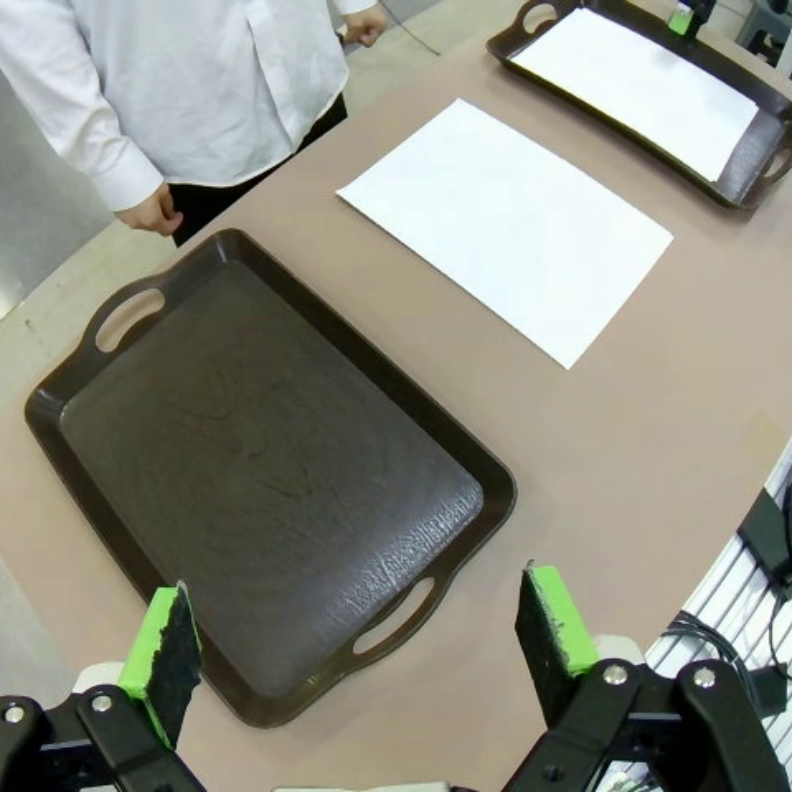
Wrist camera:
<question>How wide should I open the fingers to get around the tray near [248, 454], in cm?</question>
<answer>29.1 centimeters</answer>
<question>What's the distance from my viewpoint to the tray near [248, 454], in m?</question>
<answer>0.520 meters</answer>
